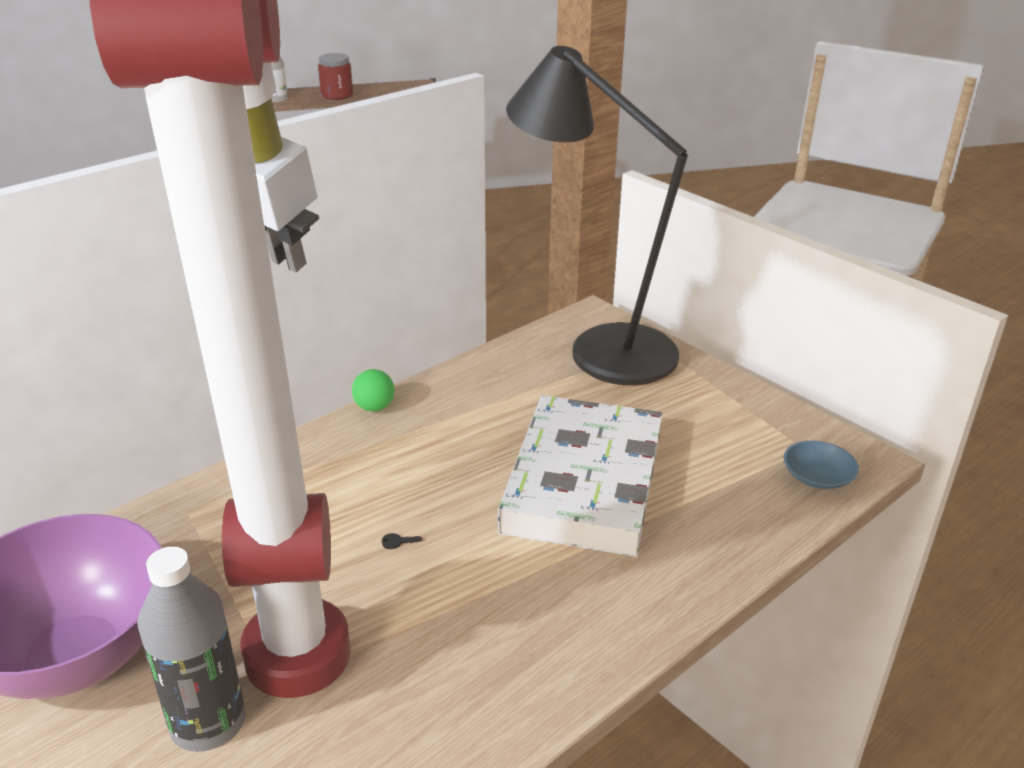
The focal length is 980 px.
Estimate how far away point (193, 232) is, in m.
0.62
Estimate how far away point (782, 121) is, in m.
4.10
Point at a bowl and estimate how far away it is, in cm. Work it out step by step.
Location: (821, 464)
Edge pixels: (783, 457), (858, 472)
Size in pixels = √((858 - 783)² + (472 - 457)²) = 76 px
Real size ≈ 8.5 cm
Distance from the camera = focal length · real size / size in pixels = 980 · 8.5 / 76 = 109.6 cm
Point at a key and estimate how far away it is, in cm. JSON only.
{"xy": [398, 540], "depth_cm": 104.6}
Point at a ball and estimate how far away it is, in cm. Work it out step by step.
Location: (373, 390)
Edge pixels: (352, 390), (394, 390)
Size in pixels = 394 - 352 = 42 px
Real size ≈ 5.2 cm
Distance from the camera = focal length · real size / size in pixels = 980 · 5.2 / 42 = 121.3 cm
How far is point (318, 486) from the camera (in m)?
1.12
